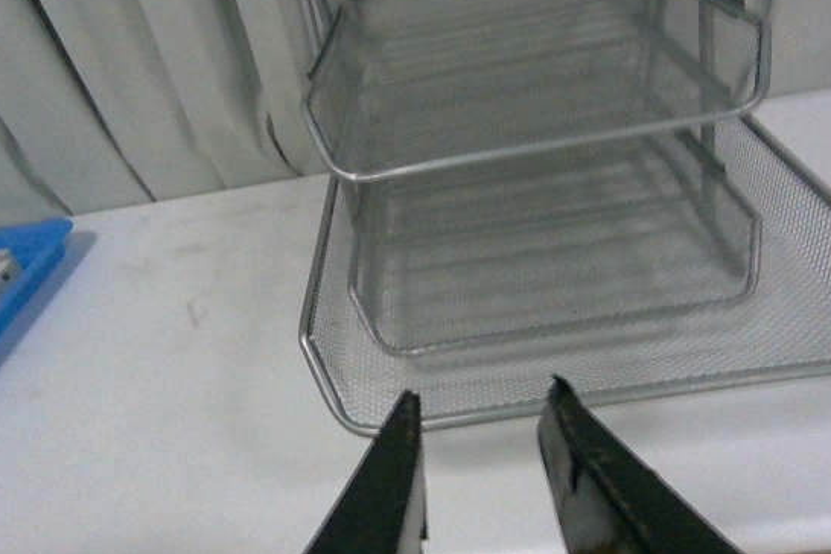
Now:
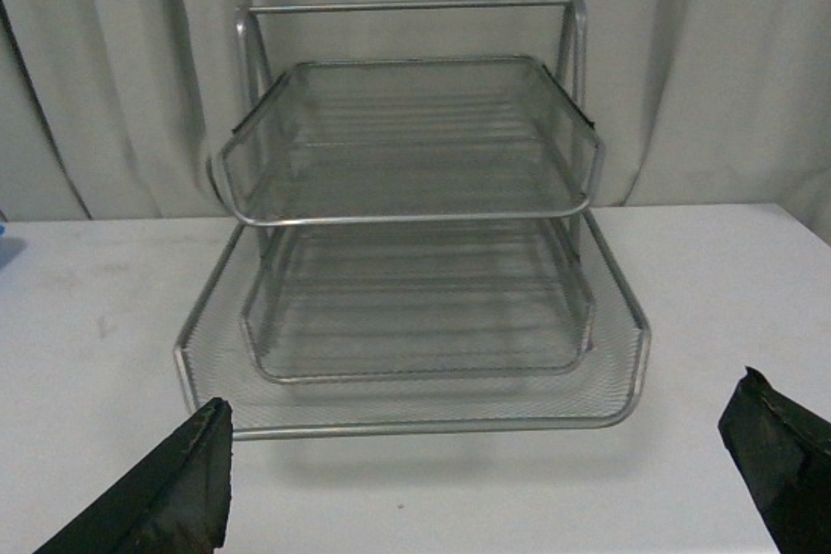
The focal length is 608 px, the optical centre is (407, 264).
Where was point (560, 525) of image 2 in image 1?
hidden
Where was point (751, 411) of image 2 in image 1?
on the gripper
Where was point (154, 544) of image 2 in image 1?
on the gripper
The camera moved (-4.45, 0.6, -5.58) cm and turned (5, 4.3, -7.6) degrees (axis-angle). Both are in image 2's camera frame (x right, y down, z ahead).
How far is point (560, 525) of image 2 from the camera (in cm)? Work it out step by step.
In image 1: hidden, so can't triangulate
Depth by eye ≈ 37.6 cm
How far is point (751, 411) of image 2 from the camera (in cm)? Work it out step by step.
In image 1: it moves with the camera, so can't triangulate
Depth by eye ≈ 9.4 cm
